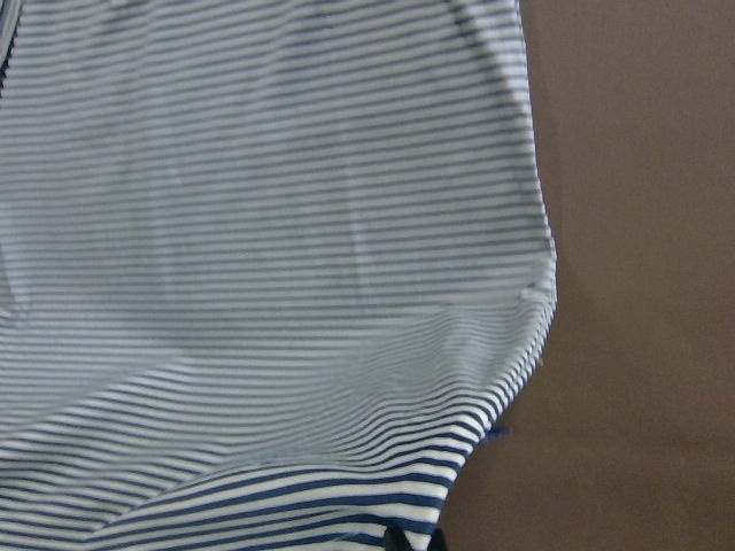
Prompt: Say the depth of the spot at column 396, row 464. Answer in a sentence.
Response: From the viewpoint of this photo, the spot at column 396, row 464 is 18.3 cm away.

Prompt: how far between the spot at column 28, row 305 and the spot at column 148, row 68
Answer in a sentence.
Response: Between the spot at column 28, row 305 and the spot at column 148, row 68, the distance is 19.5 cm.

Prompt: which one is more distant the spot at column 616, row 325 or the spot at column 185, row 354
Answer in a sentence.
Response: Between the spot at column 616, row 325 and the spot at column 185, row 354, the greater distance from the camera belongs to the spot at column 185, row 354.

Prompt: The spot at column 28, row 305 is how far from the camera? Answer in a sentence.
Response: Seen from the camera, the spot at column 28, row 305 lies at a depth of 38.8 cm.

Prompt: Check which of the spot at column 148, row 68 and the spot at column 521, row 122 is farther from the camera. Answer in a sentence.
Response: Of the pair the spot at column 148, row 68 and the spot at column 521, row 122, the one farther out is the spot at column 148, row 68.

